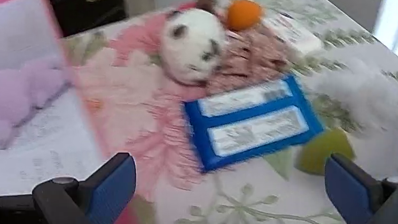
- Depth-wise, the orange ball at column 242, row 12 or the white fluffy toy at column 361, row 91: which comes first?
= white fluffy toy
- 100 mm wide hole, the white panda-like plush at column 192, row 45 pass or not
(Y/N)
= Y.
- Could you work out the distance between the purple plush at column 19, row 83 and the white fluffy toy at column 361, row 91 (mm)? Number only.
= 359
